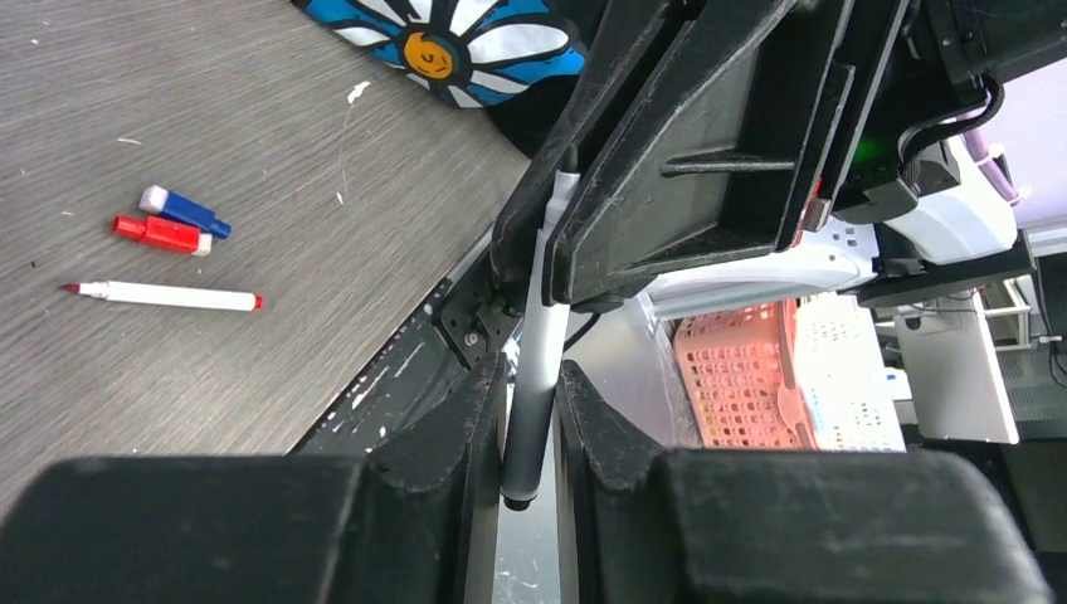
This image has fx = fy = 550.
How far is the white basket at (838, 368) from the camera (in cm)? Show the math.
True size ≈ 10.7 cm
Opposite edges: (803, 388), (883, 367)
Size in the image = sqrt((883 - 803)^2 + (388 - 367)^2) = 83 px
Depth = focal length * true size / size in the image = 550 * 10.7 / 83 = 70.9 cm
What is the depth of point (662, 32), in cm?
12.1
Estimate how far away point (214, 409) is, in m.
0.28
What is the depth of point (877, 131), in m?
0.23
